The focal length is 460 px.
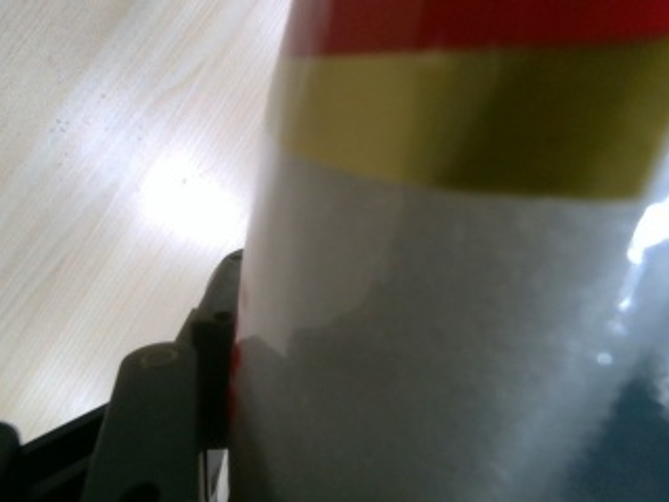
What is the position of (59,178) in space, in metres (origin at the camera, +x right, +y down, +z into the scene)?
(-0.132, -0.035, 0.210)

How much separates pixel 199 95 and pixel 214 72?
0.060 feet

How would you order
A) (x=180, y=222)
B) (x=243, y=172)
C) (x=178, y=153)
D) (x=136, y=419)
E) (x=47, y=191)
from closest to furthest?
1. (x=136, y=419)
2. (x=47, y=191)
3. (x=178, y=153)
4. (x=180, y=222)
5. (x=243, y=172)

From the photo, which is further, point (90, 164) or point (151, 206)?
point (151, 206)

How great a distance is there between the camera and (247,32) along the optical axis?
1.001 feet

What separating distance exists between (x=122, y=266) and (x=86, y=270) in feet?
0.13

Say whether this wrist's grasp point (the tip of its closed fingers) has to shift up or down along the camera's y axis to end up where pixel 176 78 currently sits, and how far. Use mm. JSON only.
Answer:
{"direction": "up", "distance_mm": 106}

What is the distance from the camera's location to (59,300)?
25.9 cm

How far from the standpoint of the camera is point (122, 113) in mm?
228

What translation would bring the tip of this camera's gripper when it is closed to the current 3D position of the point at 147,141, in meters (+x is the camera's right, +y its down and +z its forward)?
(-0.113, -0.071, 0.148)

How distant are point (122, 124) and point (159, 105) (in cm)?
3.1

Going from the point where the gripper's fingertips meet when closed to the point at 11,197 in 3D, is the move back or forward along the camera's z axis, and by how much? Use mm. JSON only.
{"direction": "forward", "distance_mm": 76}

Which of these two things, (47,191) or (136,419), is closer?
(136,419)

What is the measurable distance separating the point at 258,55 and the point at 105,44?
15.5 cm

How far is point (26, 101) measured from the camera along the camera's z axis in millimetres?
172

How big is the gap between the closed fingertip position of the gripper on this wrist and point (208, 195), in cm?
29.5

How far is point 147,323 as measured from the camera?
15.58 inches

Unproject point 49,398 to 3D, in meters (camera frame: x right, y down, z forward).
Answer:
(-0.200, 0.103, 0.306)

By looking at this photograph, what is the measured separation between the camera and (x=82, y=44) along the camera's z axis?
0.18m

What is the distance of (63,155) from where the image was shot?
205 millimetres

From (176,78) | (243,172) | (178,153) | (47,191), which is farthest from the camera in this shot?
(243,172)

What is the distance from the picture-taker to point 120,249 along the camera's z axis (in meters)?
0.29

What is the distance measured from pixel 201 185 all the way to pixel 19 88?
0.632 feet

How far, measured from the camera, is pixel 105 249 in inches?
10.93

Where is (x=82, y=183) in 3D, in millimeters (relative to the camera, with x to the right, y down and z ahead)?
(-130, -35, 226)

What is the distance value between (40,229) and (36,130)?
5.4 cm

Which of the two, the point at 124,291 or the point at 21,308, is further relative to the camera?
the point at 124,291
